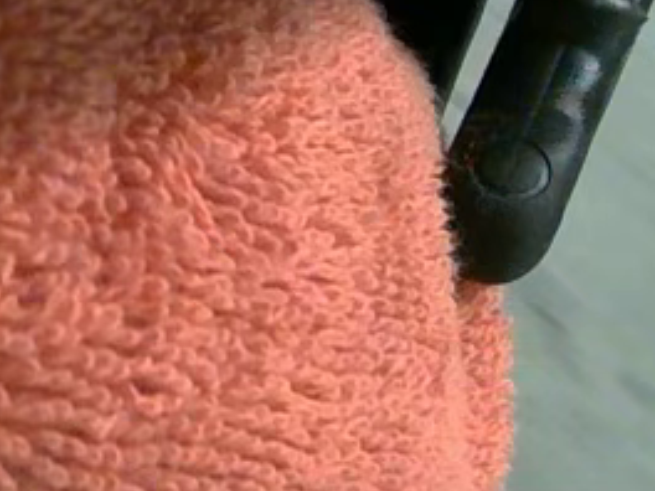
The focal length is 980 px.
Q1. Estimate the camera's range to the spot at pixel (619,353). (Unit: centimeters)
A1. 56.6 centimetres

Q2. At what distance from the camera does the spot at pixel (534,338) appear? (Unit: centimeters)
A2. 56.0 centimetres

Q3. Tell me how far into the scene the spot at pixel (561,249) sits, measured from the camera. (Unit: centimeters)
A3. 57.1 centimetres

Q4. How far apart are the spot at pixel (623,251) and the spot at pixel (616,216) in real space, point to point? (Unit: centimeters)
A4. 2.0 centimetres

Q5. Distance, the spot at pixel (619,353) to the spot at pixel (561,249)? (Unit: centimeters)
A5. 6.5 centimetres

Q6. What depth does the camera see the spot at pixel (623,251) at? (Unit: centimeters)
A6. 57.7 centimetres

